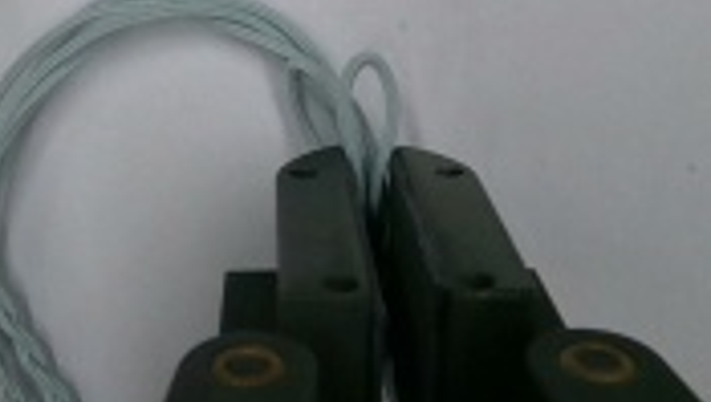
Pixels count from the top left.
Prompt: Straight-line distance, pixel [180, 249] to pixel [639, 249]?
[A] 1.0 inches
[B] 1.5 inches
[C] 3.4 inches
[D] 2.3 inches
Response: [D]

Prompt: i need the depth for pixel [237, 168]
[A] 2.7 inches
[B] 4.4 inches
[C] 11.5 inches
[D] 7.1 inches
Response: [B]

Prompt: Let me check the distance from pixel [412, 46] to pixel [54, 91].
[A] 1.8 inches
[B] 0.8 inches
Response: [A]

